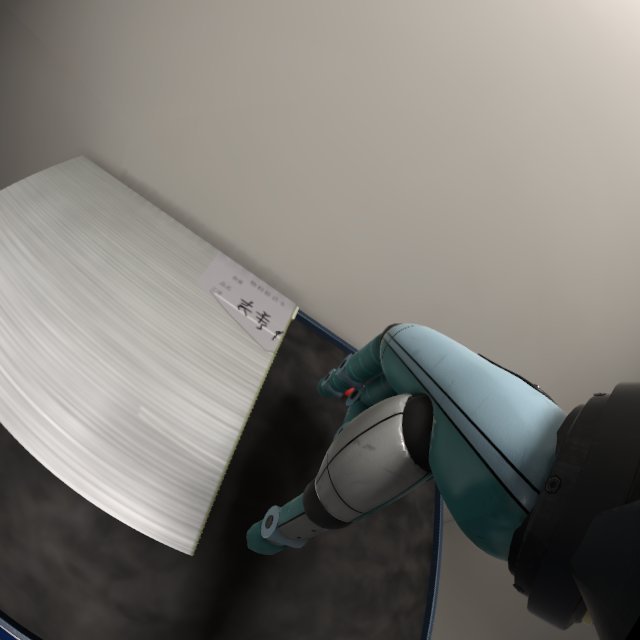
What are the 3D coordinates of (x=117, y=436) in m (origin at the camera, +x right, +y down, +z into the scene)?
(-0.140, 0.081, 0.145)

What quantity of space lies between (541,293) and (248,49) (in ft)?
1.43

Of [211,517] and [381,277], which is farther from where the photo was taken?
[381,277]

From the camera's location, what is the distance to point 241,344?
0.26 meters

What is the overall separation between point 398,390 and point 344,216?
0.22 meters

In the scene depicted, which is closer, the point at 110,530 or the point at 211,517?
the point at 110,530

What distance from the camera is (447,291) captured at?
30.8 centimetres

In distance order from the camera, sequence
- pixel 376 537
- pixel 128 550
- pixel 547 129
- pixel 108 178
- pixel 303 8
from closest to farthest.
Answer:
pixel 128 550 < pixel 303 8 < pixel 547 129 < pixel 376 537 < pixel 108 178

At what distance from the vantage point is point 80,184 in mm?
226

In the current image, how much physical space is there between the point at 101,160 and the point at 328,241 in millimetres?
364

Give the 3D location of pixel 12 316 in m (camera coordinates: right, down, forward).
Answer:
(-0.245, -0.003, 0.123)

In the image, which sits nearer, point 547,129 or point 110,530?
point 110,530

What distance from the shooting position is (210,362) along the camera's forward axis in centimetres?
22.8

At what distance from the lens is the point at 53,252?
0.17m

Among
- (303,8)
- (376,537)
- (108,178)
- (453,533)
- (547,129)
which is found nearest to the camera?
(303,8)

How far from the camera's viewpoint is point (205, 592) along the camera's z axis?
0.12m

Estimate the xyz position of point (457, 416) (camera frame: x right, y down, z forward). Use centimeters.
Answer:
(3.7, 2.6, 6.6)

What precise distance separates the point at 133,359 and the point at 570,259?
468mm

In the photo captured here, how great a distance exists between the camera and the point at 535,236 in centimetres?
23.6

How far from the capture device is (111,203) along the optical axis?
246mm

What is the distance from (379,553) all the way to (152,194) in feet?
1.71

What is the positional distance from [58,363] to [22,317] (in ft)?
0.18

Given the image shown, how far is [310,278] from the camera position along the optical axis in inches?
13.31
